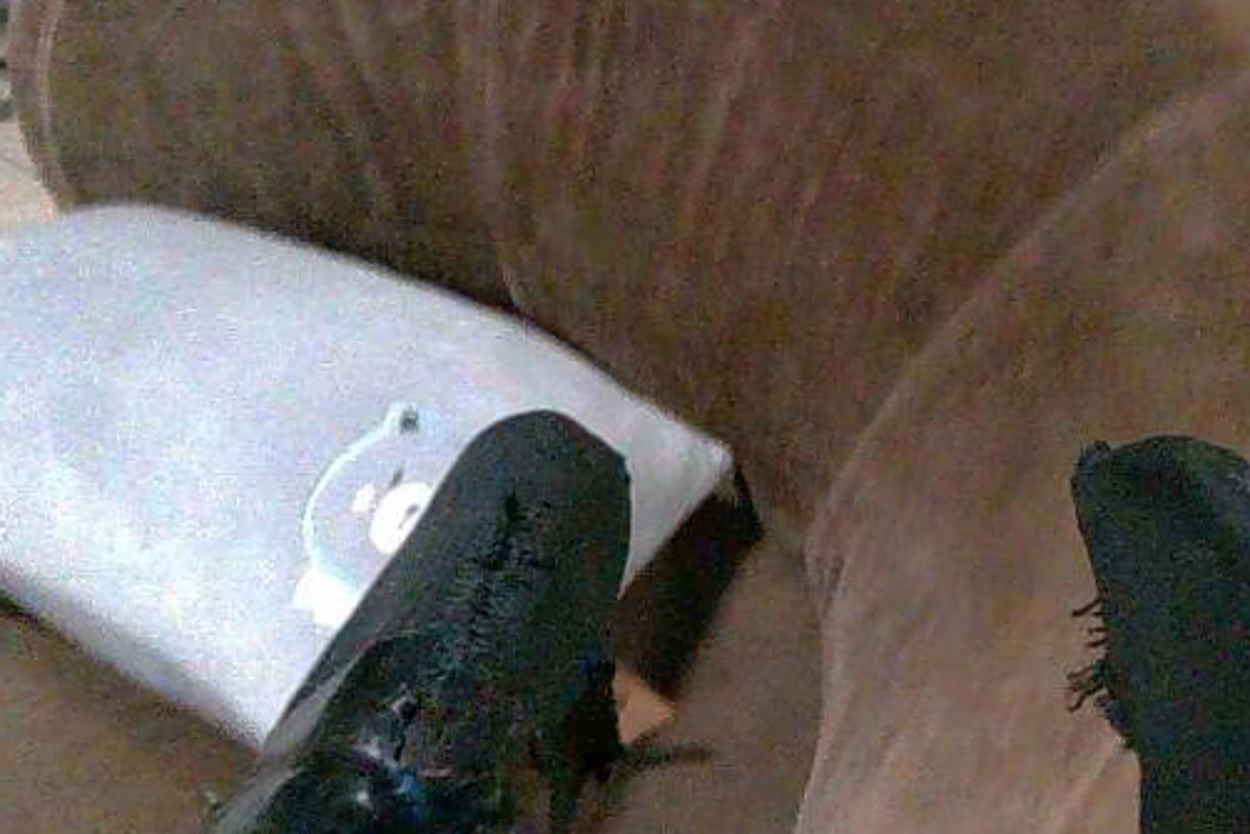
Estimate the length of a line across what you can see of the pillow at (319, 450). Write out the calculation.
Actual size ≈ 22.2 cm
Edges: (220, 725), (383, 273)
Size in pixels = √((383 - 220)² + (725 - 273)²) = 480 px
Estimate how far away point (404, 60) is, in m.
0.630
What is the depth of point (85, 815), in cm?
42.6
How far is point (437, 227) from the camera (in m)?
0.681
